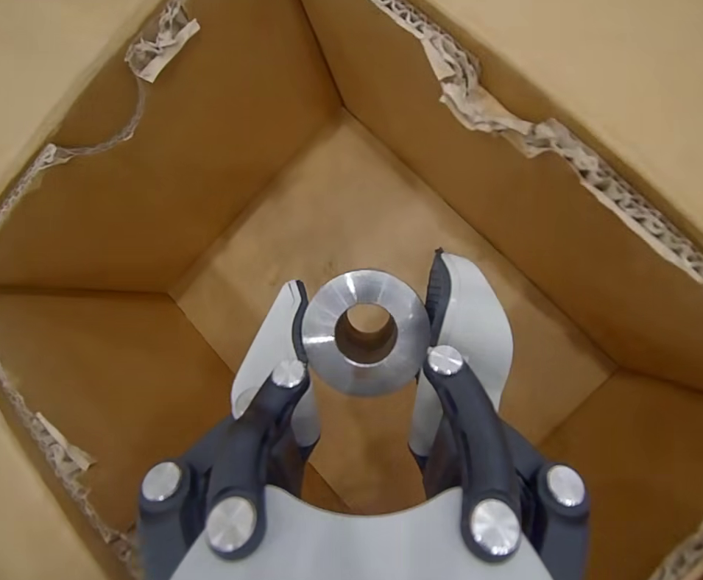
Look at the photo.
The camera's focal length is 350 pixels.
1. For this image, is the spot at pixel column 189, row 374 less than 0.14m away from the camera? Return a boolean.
False
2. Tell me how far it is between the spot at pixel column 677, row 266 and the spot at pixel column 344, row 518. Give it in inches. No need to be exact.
5
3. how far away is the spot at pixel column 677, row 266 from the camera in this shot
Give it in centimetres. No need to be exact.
10
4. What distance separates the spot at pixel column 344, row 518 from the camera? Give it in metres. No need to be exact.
0.06
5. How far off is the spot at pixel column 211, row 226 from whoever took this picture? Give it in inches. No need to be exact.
11
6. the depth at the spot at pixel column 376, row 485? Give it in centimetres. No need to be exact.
26
